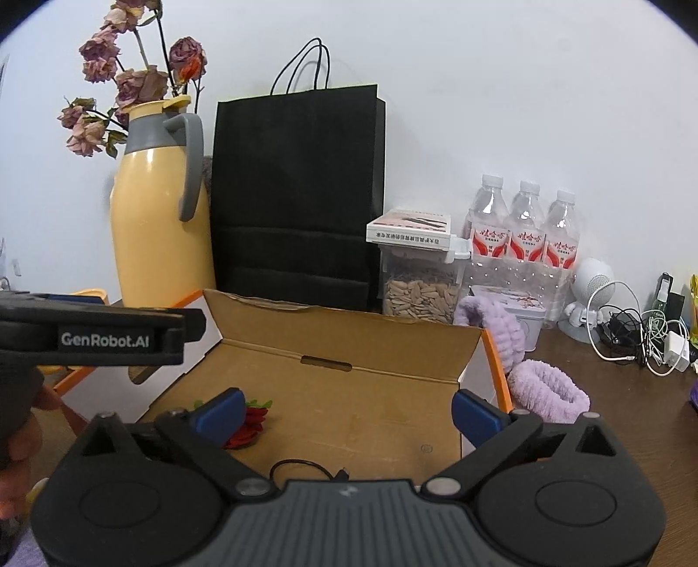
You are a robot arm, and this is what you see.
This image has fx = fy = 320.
how far is it the spot at <266, 174> to the spot at <179, 278>
[a] 7.4 inches
[b] 29.1 inches
[c] 14.7 inches
a
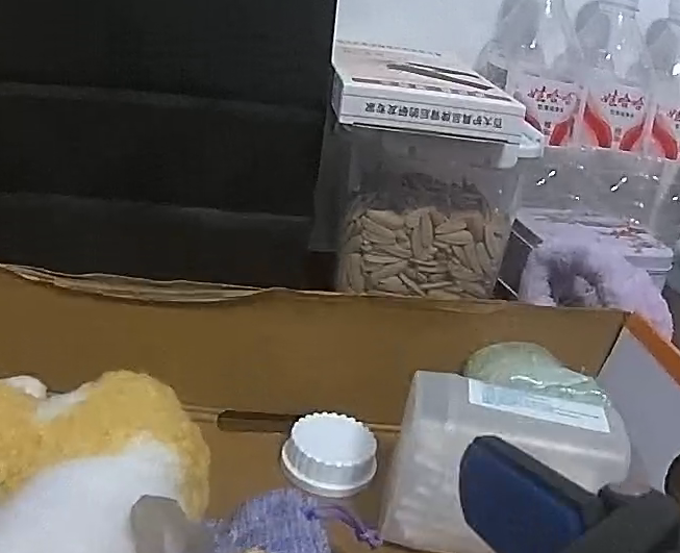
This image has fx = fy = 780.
how far is it the spot at <133, 152> to the spot at <540, 79>
[a] 11.0 inches
[b] 5.4 inches
a
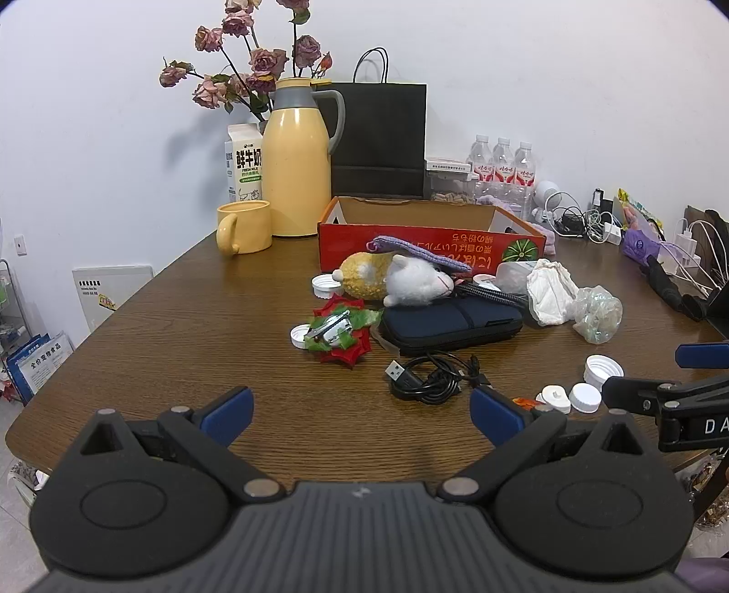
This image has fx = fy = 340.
how far is it the spot at <280, 181> to the spot at <227, 232>
[a] 13.1 inches
[b] 1.6 inches
[c] 3.2 inches
[d] 6.5 inches
d
